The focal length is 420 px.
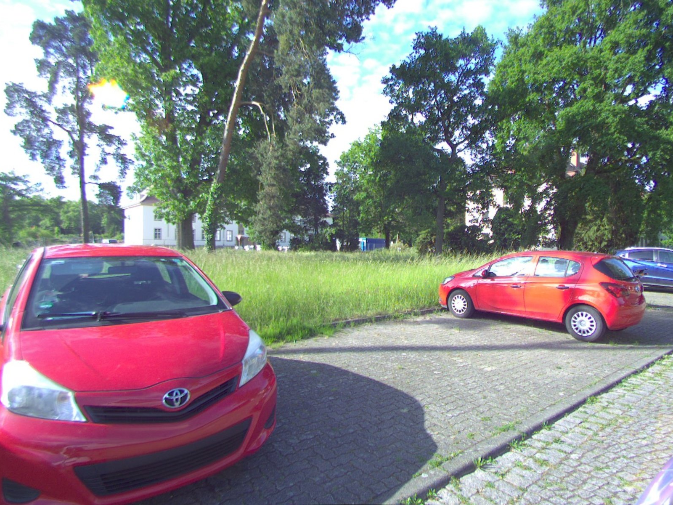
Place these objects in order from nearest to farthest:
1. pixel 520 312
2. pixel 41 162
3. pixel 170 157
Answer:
pixel 520 312
pixel 170 157
pixel 41 162

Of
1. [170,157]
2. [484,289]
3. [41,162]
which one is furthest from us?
[41,162]

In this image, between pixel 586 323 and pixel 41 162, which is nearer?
pixel 586 323

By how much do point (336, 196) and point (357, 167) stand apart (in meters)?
6.36

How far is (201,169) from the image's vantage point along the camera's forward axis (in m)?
28.7

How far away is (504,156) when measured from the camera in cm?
3000

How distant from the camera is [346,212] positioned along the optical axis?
2186 inches

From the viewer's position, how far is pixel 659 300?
1180 cm

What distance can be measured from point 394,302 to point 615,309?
13.7 ft

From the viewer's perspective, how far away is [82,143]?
134 ft

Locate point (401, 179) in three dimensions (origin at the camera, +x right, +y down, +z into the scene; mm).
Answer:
(5363, -5815, 34215)

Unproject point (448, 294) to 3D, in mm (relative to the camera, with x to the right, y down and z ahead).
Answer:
(2512, 912, 9238)

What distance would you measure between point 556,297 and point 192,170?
2422 cm

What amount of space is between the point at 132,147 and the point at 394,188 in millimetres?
18916

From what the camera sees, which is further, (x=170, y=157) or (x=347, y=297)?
(x=170, y=157)

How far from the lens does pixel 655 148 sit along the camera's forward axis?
28.7m

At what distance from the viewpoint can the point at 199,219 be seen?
3117cm

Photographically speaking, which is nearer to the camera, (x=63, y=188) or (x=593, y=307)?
(x=593, y=307)

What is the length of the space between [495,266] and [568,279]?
1962 millimetres

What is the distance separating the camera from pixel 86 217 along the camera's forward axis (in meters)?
38.3

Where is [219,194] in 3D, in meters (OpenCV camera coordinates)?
(-7.07, -3.41, 25.57)

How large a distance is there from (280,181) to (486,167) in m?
15.1

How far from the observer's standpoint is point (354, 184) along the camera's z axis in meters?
54.5
